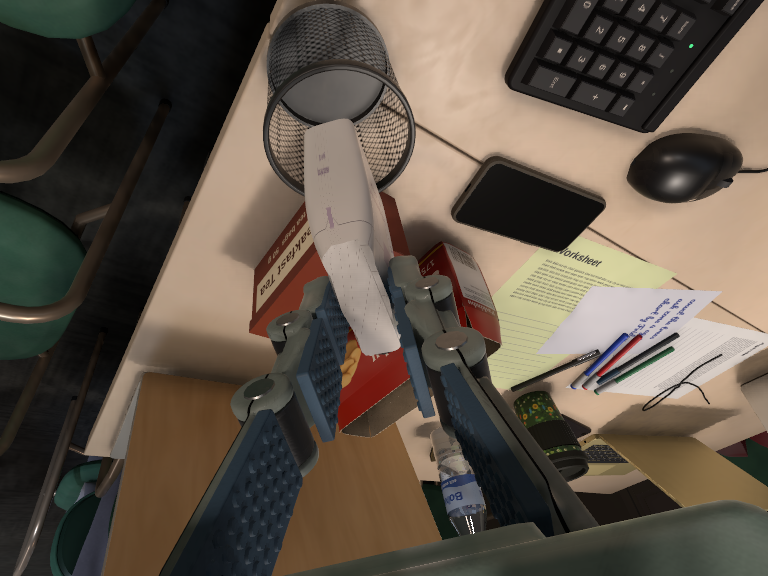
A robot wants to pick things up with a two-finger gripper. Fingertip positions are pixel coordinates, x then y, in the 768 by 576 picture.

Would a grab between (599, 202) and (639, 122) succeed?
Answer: No

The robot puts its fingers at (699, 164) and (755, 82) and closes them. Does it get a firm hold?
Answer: No

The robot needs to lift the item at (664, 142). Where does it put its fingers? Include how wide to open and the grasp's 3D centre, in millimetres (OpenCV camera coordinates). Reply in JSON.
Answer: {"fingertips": [[646, 200], [695, 123]], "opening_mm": 81, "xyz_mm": [260, -112, 402]}

